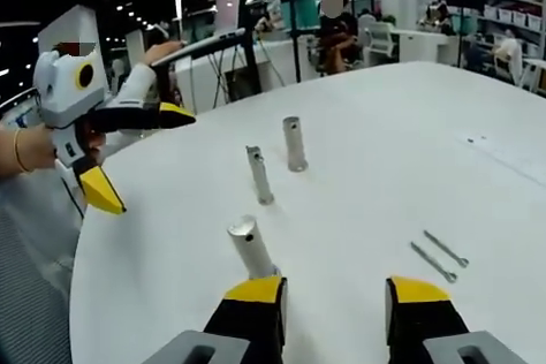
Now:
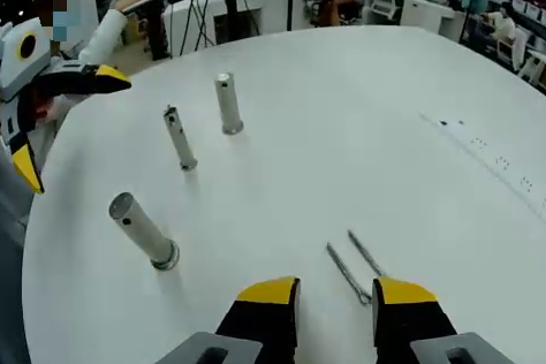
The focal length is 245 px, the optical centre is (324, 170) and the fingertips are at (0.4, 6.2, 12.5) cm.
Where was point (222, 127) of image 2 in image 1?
[289, 165]
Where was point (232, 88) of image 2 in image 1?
[299, 129]
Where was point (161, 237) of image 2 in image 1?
[268, 258]
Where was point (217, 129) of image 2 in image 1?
[284, 168]
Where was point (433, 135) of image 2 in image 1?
[466, 151]
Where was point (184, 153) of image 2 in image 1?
[264, 188]
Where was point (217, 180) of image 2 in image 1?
[301, 208]
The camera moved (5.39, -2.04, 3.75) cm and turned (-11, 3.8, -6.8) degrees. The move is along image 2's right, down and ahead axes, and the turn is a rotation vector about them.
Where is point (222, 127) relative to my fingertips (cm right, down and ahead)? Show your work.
In image 1: (289, 165)
Lens distortion: too large to triangulate
Estimated depth: about 24.8 cm
Right of the camera: about -11.1 cm
Down from the camera: about -4.7 cm
From the fingertips = (right, down, depth) - fingertips = (-11.1, -4.7, 24.8) - (0.4, 6.2, 12.5) = (-11.5, -10.9, 12.3) cm
Would the fingertips close on that exact spot? no
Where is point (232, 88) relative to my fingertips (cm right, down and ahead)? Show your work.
In image 1: (299, 129)
Lens distortion: too large to triangulate
Estimated depth: about 22.4 cm
Right of the camera: about -9.3 cm
Down from the camera: about -8.3 cm
From the fingertips = (right, down, depth) - fingertips = (-9.3, -8.3, 22.4) - (0.4, 6.2, 12.5) = (-9.7, -14.5, 9.9) cm
Would the fingertips close on that exact spot? no
